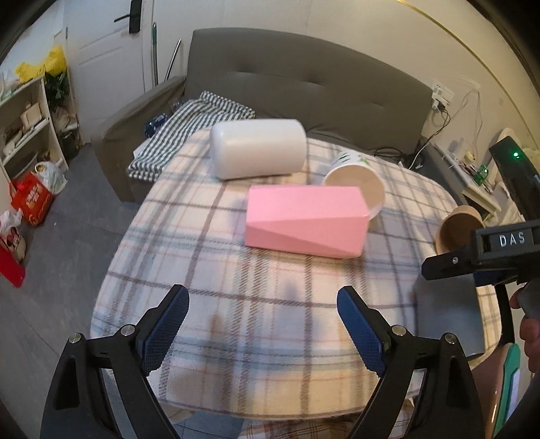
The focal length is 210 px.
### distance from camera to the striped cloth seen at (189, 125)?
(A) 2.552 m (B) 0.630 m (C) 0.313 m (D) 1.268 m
(B)

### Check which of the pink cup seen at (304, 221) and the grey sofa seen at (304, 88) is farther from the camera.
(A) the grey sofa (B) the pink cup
(A)

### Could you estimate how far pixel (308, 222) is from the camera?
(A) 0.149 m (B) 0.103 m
(A)

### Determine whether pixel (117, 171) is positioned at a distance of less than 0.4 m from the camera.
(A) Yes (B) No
(B)

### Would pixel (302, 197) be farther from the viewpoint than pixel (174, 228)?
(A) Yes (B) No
(B)

